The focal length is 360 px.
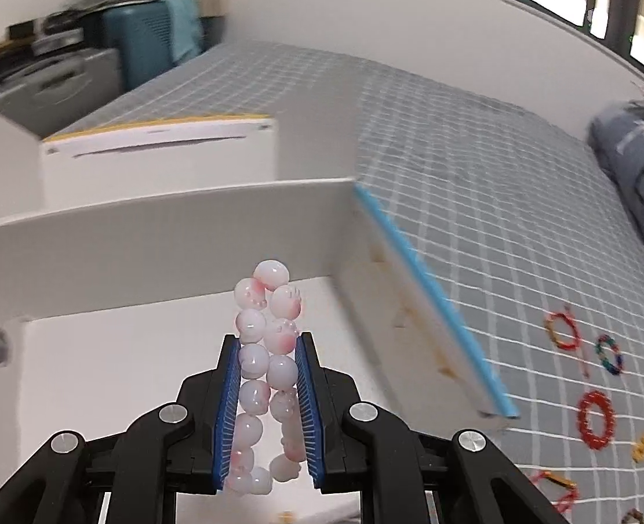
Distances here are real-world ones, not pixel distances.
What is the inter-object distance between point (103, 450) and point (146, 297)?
0.271 meters

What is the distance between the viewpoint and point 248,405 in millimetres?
107

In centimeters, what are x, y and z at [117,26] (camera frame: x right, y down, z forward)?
(-53.6, -66.4, 71.1)

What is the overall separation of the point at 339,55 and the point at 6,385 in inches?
48.93

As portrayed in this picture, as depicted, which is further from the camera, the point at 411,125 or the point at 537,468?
the point at 411,125

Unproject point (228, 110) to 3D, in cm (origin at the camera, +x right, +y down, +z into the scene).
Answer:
(-20.5, -34.7, 74.1)

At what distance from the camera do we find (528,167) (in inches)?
32.12

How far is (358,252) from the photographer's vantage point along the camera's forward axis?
0.321m

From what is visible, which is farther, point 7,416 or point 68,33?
point 68,33

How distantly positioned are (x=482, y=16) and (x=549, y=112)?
1.334 ft

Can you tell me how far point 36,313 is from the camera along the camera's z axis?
10.09 inches

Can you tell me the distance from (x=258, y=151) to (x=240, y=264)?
23.3 centimetres

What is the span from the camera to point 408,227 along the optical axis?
49.9cm

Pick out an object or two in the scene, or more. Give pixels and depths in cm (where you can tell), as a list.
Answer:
- open white box (164, 236): 26.7 cm
- pink beaded bracelet (266, 375)

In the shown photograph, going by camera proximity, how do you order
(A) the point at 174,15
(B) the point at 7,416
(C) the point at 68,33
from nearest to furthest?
(B) the point at 7,416, (C) the point at 68,33, (A) the point at 174,15

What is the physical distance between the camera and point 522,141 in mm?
900

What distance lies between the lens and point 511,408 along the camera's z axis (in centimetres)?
17.8

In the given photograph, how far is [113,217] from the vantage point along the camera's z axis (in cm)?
23.4
